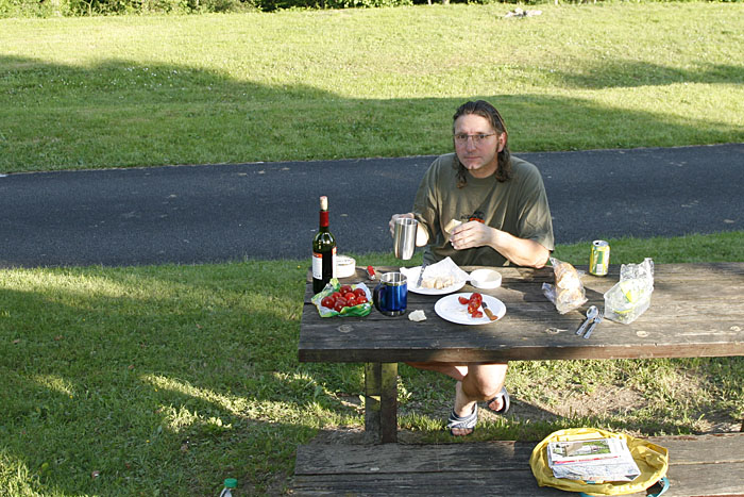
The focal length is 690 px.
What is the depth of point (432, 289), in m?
3.135
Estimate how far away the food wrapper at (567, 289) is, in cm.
295.3
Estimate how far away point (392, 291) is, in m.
2.883
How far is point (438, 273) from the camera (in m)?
3.219
